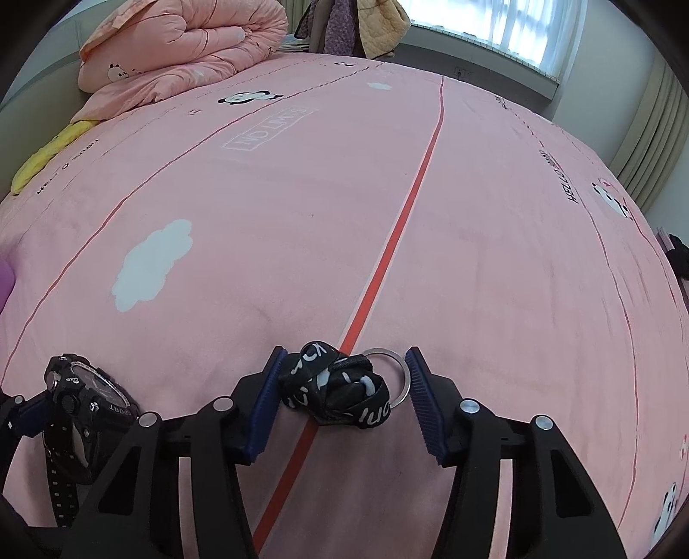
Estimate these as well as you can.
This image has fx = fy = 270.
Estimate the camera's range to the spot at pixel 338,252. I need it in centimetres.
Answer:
I'd estimate 15.6 cm.
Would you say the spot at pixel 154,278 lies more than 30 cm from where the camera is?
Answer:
No.
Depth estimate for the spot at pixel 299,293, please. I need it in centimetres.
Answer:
I'd say 13.8 cm.
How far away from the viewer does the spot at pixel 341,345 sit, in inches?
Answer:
It's about 4.9 in away.
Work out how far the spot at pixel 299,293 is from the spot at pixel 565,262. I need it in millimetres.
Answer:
They're about 224 mm apart.
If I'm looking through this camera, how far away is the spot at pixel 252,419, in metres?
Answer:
Maybe 0.072 m.
